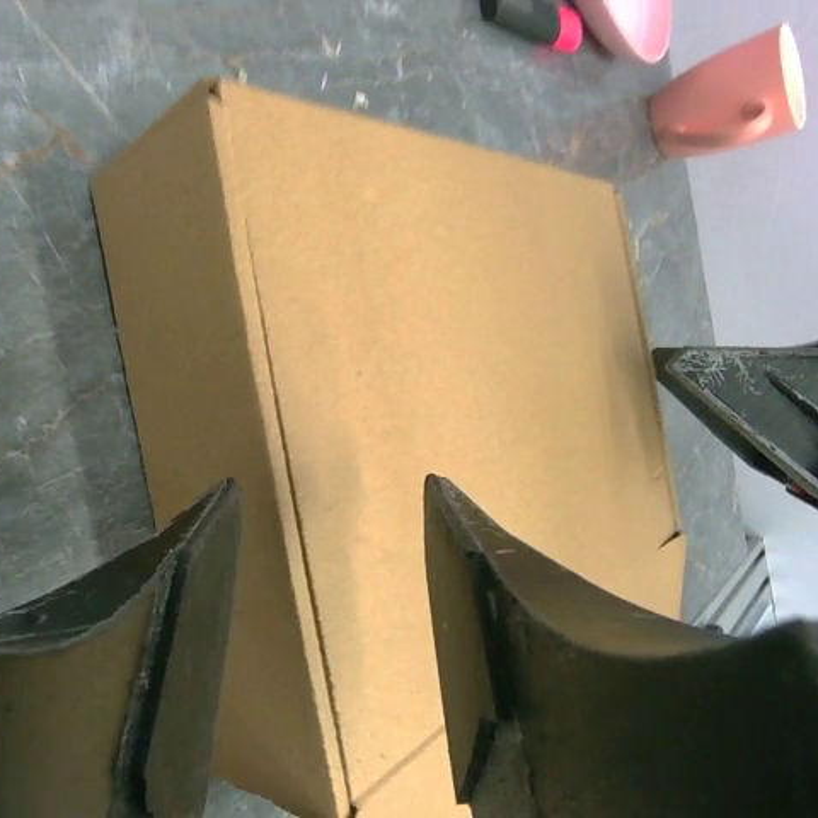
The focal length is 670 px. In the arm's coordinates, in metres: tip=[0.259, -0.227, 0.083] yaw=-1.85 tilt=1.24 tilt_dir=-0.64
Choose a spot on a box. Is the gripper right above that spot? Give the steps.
Box: pixel (365, 305)
Going straight down, the gripper lands at: (288, 498)
Gap right in the picture: about 0.026 m
Gap up in the picture: about 0.055 m
Picture right, in the arm's axes = (cos(yaw), sin(yaw)) = (cos(-1.85), sin(-1.85)) = (-0.276, -0.961)
Picture up, in the arm's axes = (-sin(yaw), cos(yaw)) = (0.961, -0.276)
Move = gap right * picture right + gap up * picture up = 0.026 * (-0.276, -0.961) + 0.055 * (0.961, -0.276) = (0.046, -0.040) m
Goal = tip + move = (0.259, -0.227) + (0.046, -0.040) = (0.305, -0.267) m
Length of the move = sqrt(0.046^2 + (-0.040)^2) = 0.061 m
Lined up (within 0.02 m)? 0.061 >= 0.02, so no
